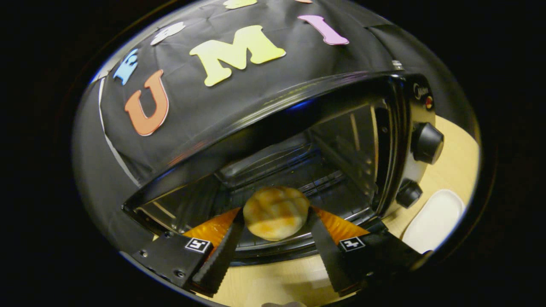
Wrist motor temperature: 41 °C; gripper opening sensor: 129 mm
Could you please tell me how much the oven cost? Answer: I can't tell the oven's price from this photo.
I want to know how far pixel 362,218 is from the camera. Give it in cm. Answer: 14.0
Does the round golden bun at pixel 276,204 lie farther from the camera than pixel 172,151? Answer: no
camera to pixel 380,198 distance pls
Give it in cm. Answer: 11.3
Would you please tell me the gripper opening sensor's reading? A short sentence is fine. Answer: The gripper opening sensor reads 129 mm.
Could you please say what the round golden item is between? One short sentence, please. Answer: The round golden item is between the two gripper fingers.
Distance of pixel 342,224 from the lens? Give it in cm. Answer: 9.3
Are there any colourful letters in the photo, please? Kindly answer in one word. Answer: Yes
